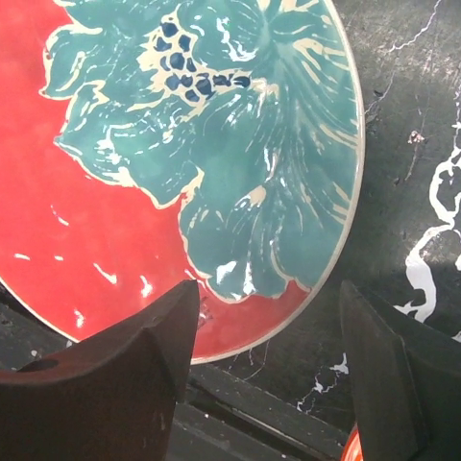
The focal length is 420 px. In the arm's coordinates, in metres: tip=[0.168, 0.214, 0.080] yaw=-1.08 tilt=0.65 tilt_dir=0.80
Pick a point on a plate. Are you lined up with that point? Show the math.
Plate: at (147, 138)
Going straight down, the gripper lands at: (277, 248)
Offset right in the image ~ -0.064 m
Offset up in the image ~ 0.049 m
Image right, in the arm's axes = (cos(yaw), sin(yaw)) = (cos(-1.08), sin(-1.08)) = (0.471, -0.882)
Image up, in the arm's axes = (-sin(yaw), cos(yaw)) = (0.882, 0.471)
Move = offset right * image right + offset up * image up = -0.064 * (0.471, -0.882) + 0.049 * (0.882, 0.471) = (0.013, 0.080) m
New position = tip + move = (0.168, 0.214) + (0.013, 0.080) = (0.181, 0.294) m
Distance to move = sqrt(0.013**2 + 0.080**2) = 0.081 m
Lined up (within 0.02 m)? 0.081 >= 0.02, so no
